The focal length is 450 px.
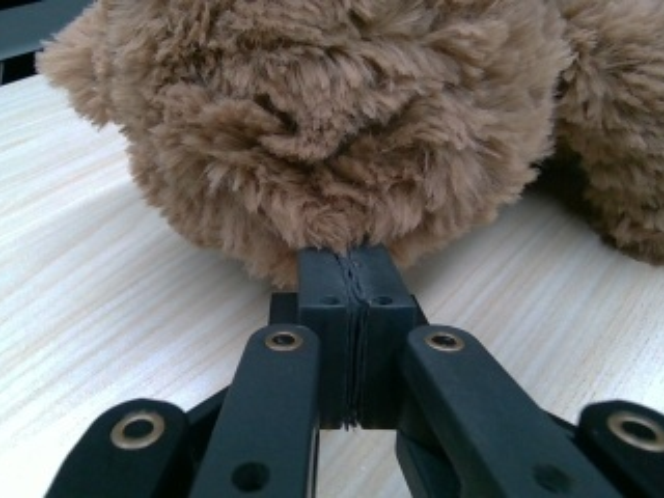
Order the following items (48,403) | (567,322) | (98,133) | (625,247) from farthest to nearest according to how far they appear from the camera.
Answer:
(98,133)
(625,247)
(567,322)
(48,403)

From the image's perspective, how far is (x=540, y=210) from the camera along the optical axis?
0.201m

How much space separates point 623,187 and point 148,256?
0.594 ft

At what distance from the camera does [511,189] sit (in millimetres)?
110

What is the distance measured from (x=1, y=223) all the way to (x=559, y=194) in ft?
0.856

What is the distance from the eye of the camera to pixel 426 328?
7.8 centimetres

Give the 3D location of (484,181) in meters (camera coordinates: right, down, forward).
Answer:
(0.034, -0.015, 0.104)

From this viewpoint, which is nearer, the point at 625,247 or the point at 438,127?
the point at 438,127

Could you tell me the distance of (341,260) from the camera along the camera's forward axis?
0.098m

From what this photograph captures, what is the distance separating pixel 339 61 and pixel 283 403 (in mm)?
65

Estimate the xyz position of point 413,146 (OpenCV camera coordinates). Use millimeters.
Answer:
(17, -22, 97)

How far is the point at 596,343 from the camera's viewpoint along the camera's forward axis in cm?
15.0

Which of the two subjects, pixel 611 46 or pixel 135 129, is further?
pixel 611 46

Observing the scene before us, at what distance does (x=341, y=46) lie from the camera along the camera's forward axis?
88 millimetres

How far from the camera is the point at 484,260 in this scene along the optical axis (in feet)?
0.588

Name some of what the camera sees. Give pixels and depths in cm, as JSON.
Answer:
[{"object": "bear", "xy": [326, 115], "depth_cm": 9.0}]

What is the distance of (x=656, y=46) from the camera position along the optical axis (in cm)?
14.0

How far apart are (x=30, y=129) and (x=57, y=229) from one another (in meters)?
0.124
